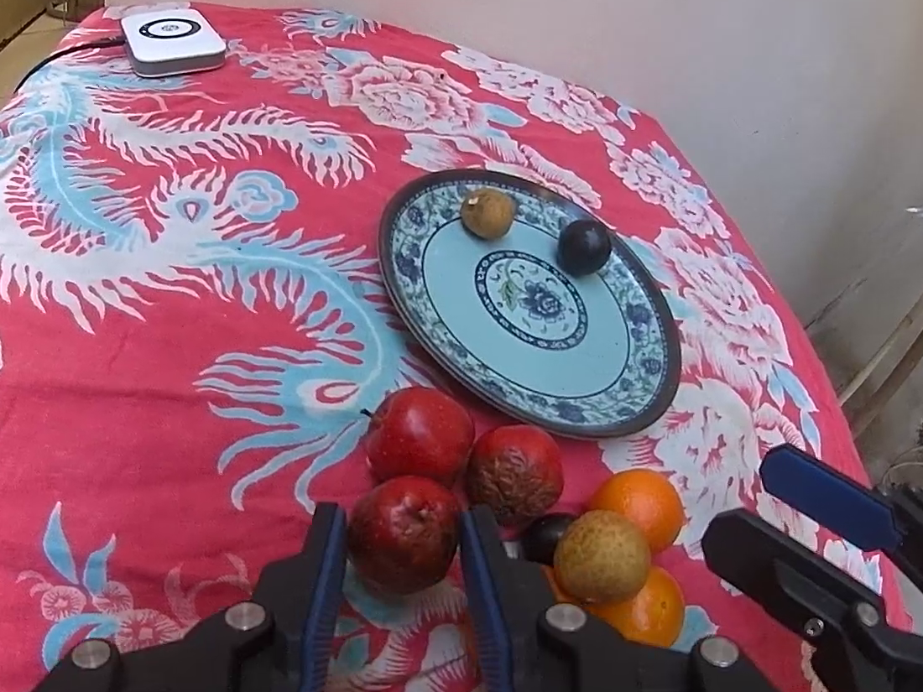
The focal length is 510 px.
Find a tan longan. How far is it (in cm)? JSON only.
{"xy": [487, 215], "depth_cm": 21.6}
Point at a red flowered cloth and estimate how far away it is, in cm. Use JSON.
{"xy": [85, 335], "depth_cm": 15.3}
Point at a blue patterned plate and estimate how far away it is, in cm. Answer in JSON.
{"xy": [597, 368], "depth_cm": 20.8}
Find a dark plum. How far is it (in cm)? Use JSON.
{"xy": [584, 247], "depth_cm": 22.4}
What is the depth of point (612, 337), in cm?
22.2
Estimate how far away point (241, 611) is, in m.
0.08
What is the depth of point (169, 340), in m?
0.16
